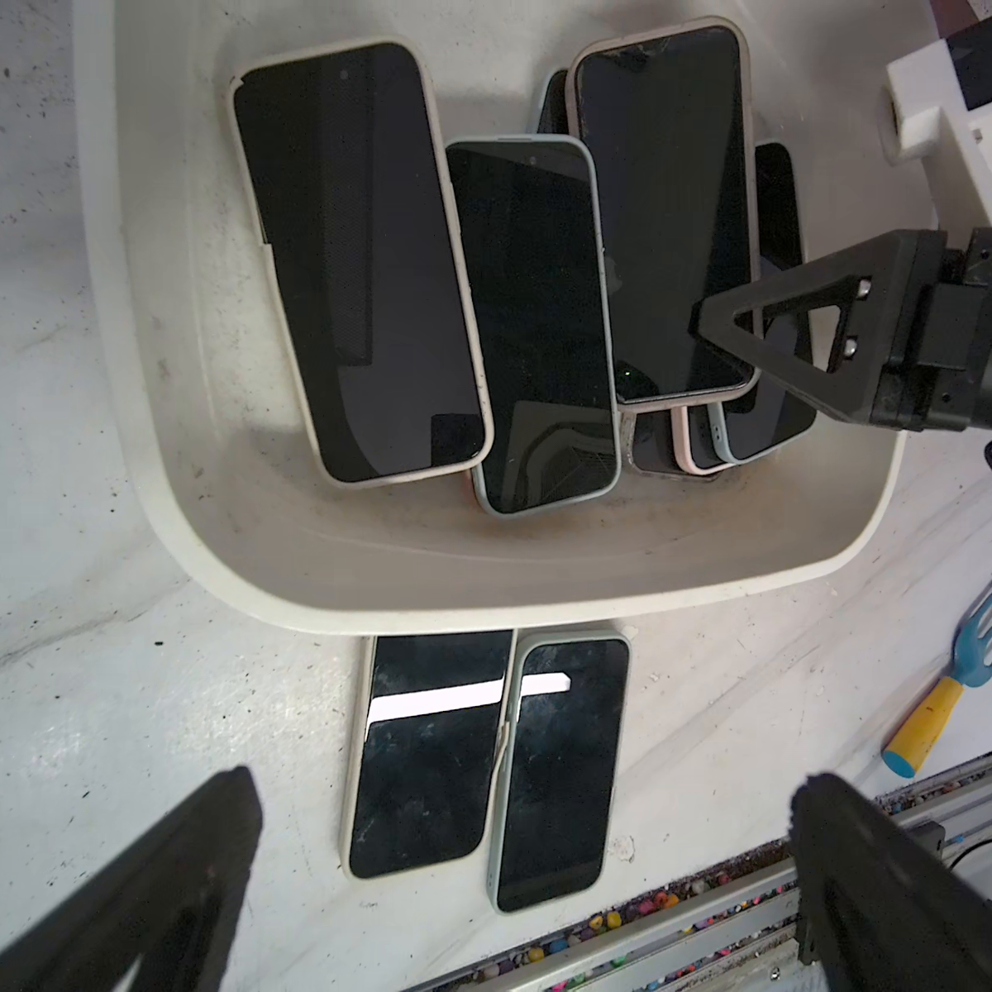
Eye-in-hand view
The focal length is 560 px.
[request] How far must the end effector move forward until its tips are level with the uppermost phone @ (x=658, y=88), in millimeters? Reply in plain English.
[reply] Ignoring sideways offset, the uppermost phone @ (x=658, y=88) is ahead of the fingertips along the tool axis by 229 mm.
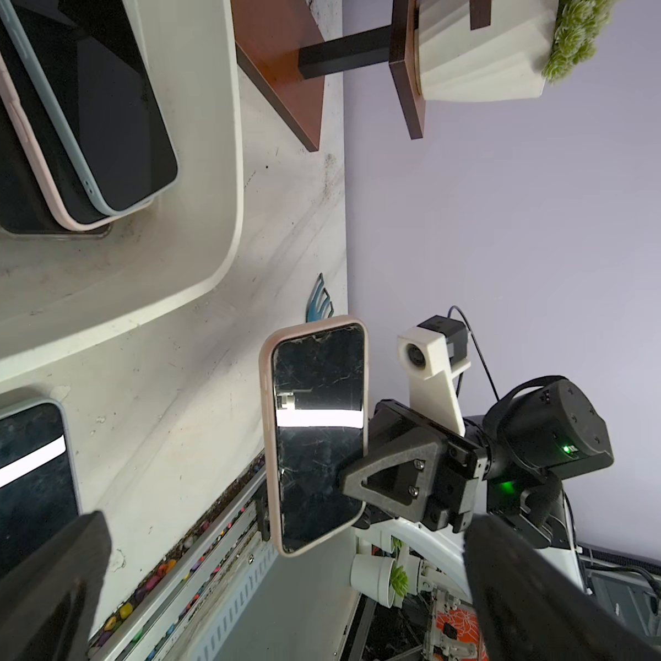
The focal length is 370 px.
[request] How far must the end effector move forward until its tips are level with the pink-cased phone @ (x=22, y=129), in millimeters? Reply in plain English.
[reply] Ignoring sideways offset, the pink-cased phone @ (x=22, y=129) is ahead of the fingertips along the tool axis by 148 mm.
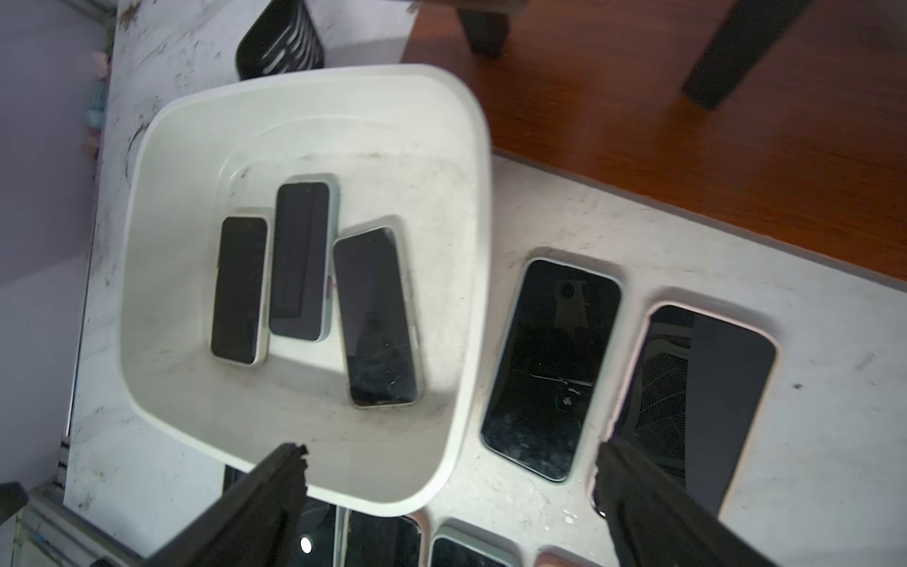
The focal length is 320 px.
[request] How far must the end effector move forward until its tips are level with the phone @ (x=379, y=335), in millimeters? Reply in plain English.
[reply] Ignoring sideways offset, the phone @ (x=379, y=335) is ahead of the fingertips along the tool axis by 176 mm.
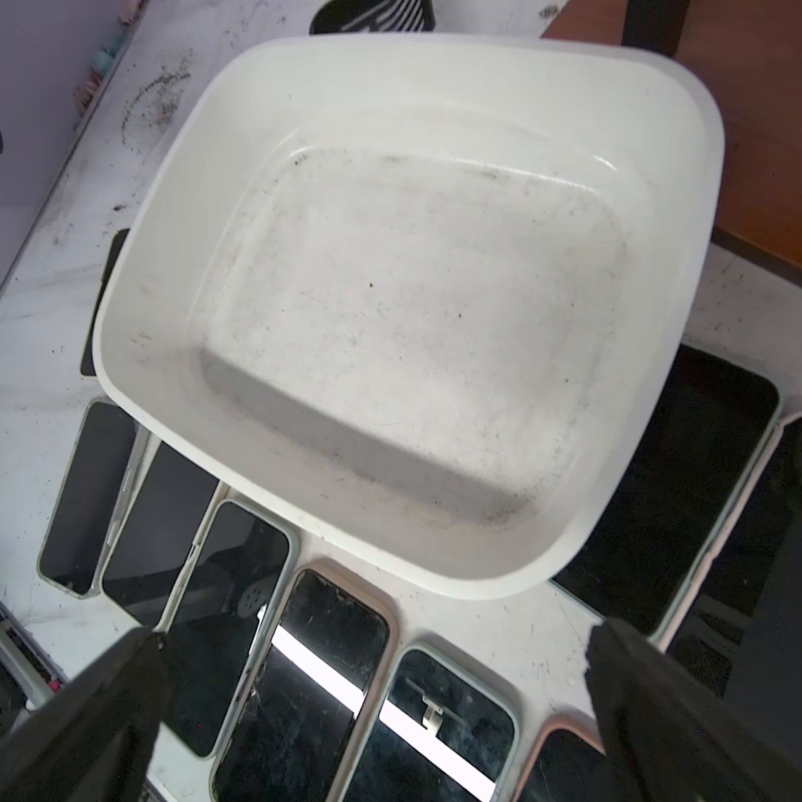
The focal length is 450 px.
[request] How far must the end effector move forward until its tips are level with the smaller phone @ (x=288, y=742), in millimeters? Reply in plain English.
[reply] Ignoring sideways offset, the smaller phone @ (x=288, y=742) is ahead of the fingertips along the tool axis by 97 mm.
